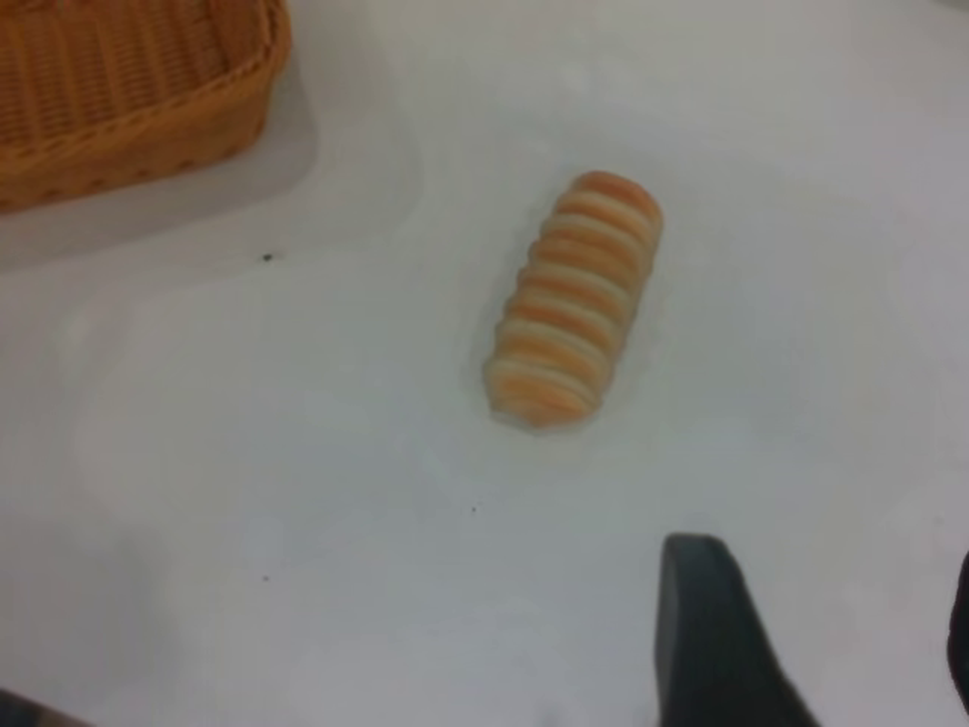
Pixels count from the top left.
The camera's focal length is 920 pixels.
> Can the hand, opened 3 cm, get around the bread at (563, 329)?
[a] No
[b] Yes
[a]
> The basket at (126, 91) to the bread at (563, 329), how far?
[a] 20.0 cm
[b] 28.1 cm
[b]
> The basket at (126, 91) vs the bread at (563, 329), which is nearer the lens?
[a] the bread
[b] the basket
[a]
